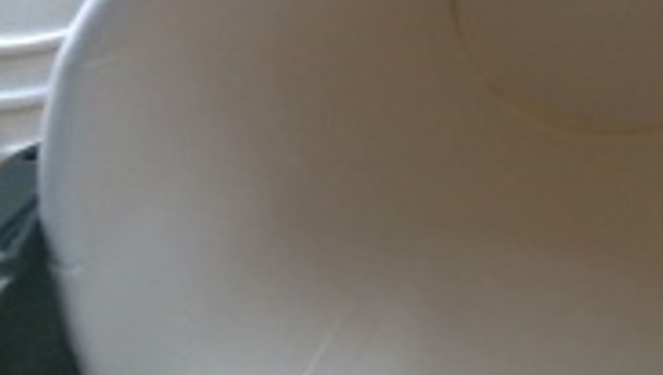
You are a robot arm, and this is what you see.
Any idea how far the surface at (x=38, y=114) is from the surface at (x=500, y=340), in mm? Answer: About 129 millimetres.
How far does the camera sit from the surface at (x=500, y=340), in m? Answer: About 0.10 metres.
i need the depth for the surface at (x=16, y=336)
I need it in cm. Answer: About 7 centimetres.
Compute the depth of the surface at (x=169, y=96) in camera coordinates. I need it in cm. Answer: About 7 centimetres.
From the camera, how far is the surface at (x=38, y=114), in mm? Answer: About 186 millimetres.
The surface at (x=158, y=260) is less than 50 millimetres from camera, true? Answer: No.
